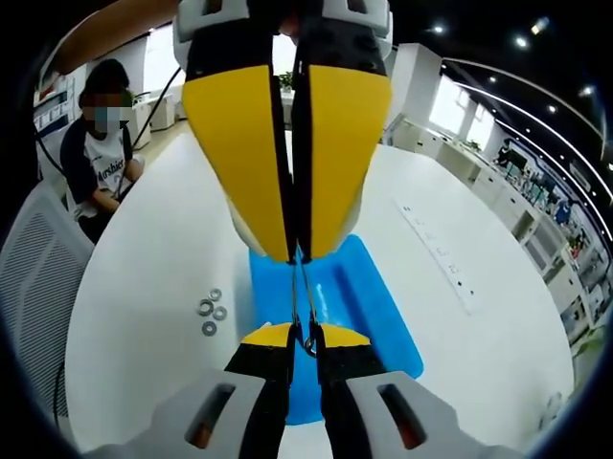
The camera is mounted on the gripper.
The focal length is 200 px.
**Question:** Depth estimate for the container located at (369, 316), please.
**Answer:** 194 millimeters

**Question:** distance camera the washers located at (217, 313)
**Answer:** 184 millimeters

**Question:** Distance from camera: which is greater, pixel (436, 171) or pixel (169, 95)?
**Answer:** pixel (169, 95)

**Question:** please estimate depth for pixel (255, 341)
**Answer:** 82 millimeters

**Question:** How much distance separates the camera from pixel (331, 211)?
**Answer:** 47 millimeters

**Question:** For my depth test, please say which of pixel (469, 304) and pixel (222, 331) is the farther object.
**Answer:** pixel (469, 304)

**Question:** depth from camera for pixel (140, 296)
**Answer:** 167 millimeters

